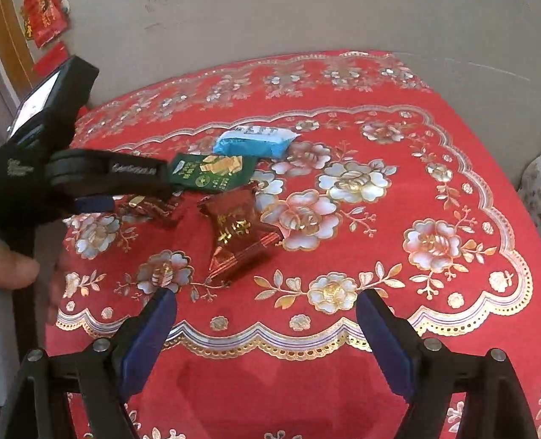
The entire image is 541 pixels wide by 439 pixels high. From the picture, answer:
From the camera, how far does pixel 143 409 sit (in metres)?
0.119

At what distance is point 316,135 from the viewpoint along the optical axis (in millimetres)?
269

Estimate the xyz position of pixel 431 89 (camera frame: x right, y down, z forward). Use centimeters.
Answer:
(26.0, -20.8, 32.2)

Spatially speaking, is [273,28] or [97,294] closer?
[97,294]

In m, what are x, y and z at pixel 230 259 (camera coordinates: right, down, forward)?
(-0.025, 0.026, 0.163)

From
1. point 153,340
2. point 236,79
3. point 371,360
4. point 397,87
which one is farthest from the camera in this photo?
point 236,79

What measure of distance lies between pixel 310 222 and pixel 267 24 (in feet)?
1.679

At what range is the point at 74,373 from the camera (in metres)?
0.051

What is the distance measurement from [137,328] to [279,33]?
2.005 ft

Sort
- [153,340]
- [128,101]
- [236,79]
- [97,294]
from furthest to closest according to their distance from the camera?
[128,101], [236,79], [97,294], [153,340]

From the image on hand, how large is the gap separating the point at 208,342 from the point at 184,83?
0.536 m

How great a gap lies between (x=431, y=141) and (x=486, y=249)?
0.459ft

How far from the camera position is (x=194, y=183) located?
235mm

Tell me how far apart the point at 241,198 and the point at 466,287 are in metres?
0.173

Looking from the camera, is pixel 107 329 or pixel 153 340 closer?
pixel 153 340

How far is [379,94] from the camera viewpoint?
0.319 m

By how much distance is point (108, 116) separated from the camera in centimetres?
47.8

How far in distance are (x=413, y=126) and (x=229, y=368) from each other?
0.983ft

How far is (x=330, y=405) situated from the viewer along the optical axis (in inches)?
4.43

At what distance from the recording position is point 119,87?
0.568 metres

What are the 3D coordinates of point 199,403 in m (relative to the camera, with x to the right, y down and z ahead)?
(-0.041, 0.109, 0.122)

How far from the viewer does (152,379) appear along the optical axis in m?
0.133

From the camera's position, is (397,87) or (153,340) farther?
(397,87)
